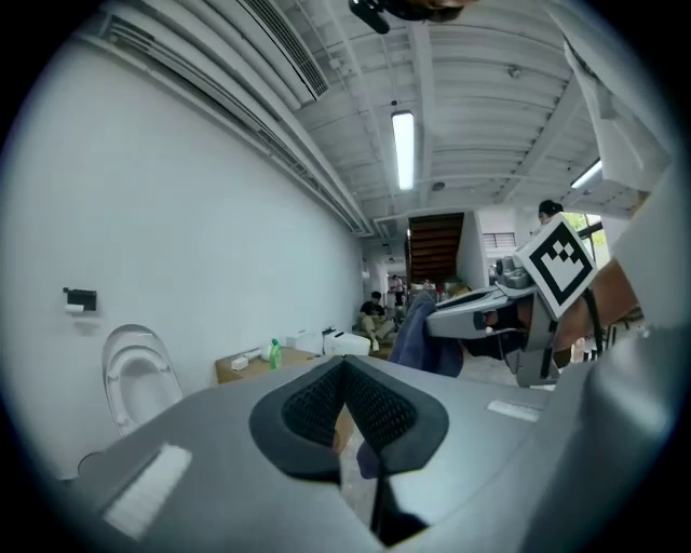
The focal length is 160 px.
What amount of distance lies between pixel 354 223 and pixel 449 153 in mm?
2124

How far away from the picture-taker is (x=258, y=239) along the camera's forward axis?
1342 mm

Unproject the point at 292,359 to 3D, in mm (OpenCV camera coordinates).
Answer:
(-390, 608, 1078)

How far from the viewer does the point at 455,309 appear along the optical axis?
5.85 inches

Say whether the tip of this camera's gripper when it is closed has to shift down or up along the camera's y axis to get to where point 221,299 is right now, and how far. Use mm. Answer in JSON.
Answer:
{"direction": "down", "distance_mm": 119}

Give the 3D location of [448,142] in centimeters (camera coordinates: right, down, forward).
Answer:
(128.3, -167.1, 149.7)

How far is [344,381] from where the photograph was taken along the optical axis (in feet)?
0.31

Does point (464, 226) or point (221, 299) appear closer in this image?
point (221, 299)

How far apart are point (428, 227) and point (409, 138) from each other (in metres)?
2.58

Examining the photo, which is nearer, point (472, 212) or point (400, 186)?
point (400, 186)

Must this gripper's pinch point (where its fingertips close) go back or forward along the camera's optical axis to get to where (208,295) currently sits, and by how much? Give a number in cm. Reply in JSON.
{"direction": "forward", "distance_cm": 79.6}

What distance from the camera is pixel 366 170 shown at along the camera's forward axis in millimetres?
2161

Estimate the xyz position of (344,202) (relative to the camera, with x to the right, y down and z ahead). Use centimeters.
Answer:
(-1.4, -117.0, 248.3)

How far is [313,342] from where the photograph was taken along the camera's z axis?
1.79 meters

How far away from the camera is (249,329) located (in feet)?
3.92

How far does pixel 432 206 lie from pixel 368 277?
2606 mm

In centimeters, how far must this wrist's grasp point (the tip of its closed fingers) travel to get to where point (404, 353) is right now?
7.9

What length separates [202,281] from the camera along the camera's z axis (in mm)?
868

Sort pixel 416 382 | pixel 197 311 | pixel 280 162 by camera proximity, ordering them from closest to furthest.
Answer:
pixel 416 382 → pixel 197 311 → pixel 280 162

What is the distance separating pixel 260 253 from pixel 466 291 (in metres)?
3.10

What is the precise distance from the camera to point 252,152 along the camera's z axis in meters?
1.21

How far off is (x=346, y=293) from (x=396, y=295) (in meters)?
1.98

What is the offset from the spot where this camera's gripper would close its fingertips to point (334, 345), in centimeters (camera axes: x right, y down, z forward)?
(-17.0, 91.2, 204.4)

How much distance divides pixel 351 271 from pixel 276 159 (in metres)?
2.60

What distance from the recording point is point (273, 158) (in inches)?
53.69

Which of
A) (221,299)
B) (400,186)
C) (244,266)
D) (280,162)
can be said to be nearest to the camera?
(221,299)

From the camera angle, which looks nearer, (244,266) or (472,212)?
(244,266)
